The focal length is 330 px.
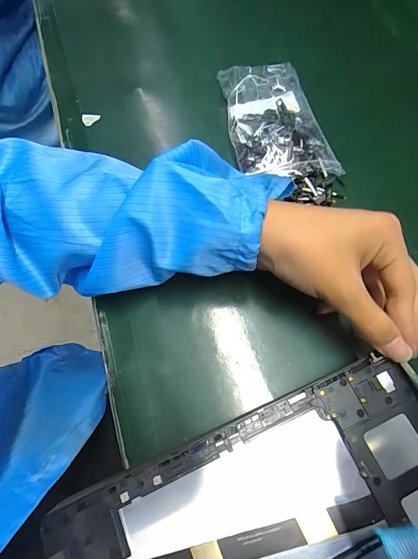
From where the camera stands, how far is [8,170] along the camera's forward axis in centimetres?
24.3

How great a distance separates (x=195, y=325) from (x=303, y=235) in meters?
0.108

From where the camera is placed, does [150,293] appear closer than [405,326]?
No

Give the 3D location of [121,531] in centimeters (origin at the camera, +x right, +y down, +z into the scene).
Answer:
(-4.9, 14.2, 18.6)

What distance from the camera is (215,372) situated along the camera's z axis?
9.68 inches

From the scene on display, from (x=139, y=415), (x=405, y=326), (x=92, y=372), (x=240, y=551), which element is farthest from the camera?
(x=92, y=372)

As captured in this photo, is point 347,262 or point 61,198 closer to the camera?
point 347,262

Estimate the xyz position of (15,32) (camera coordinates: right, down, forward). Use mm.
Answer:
(-358, -457, 614)

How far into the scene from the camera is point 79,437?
12.23 inches

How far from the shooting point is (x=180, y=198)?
0.209 m

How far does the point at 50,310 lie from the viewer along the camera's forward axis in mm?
1038

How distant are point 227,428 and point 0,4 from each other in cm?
74.4

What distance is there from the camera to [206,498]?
194mm

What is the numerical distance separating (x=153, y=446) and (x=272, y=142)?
0.264 m

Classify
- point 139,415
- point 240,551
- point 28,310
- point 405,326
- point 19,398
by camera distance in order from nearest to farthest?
point 240,551 → point 405,326 → point 139,415 → point 19,398 → point 28,310

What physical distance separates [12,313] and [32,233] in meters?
0.927

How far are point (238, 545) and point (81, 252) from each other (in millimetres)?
205

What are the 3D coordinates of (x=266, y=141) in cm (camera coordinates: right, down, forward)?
(5.2, -12.5, 29.9)

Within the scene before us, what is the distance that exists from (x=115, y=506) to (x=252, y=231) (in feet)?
0.591

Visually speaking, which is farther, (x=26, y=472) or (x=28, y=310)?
(x=28, y=310)

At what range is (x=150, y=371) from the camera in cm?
24.6

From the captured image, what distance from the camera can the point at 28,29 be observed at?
628 millimetres

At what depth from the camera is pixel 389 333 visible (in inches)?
8.01
